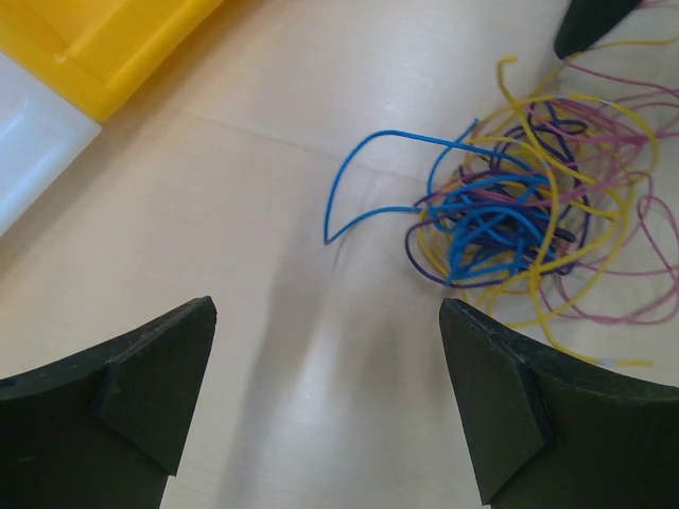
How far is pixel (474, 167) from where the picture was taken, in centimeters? 20.2 centimeters
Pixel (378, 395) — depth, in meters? 0.202 meters
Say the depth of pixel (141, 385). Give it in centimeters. 9.9 centimeters
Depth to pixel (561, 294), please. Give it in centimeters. 19.4 centimeters
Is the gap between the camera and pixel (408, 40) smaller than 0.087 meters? No
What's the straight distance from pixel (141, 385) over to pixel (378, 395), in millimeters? 127 millimeters
